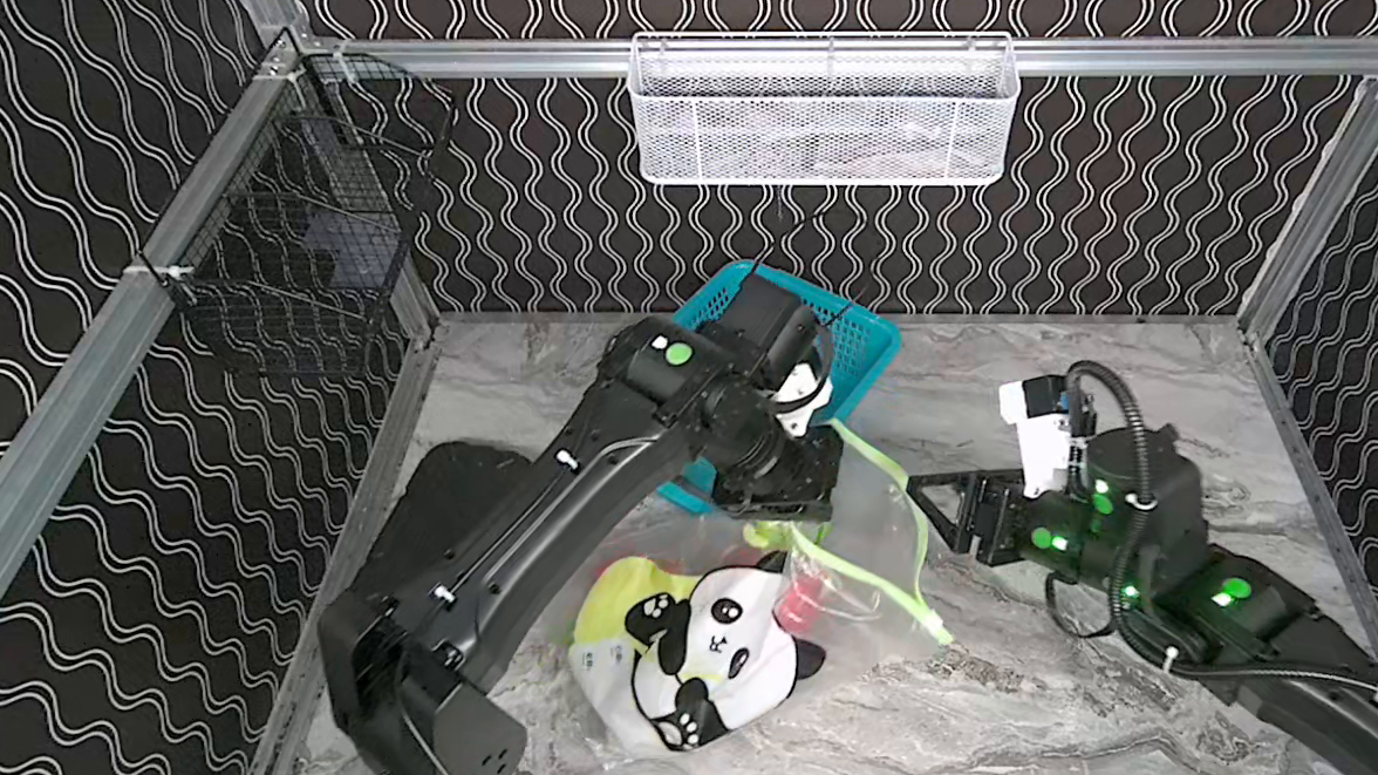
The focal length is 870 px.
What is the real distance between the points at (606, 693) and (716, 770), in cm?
14.5
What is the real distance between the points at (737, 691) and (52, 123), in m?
0.69
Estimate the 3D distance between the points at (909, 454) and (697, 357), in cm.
59.9
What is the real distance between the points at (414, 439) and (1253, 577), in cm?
96.3
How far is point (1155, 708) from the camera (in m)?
0.89
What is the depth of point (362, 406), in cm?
113.3
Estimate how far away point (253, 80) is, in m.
0.89
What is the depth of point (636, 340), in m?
0.54
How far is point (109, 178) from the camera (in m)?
0.70
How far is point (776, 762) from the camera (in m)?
0.86
